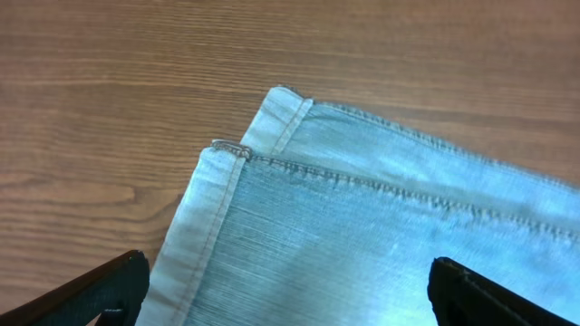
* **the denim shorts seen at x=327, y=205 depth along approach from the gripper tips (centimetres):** 13
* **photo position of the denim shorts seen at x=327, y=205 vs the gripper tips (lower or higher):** higher
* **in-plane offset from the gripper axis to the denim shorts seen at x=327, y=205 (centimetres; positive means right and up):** +3, -6
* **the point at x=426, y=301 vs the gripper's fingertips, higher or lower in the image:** lower
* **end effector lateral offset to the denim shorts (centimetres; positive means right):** +3
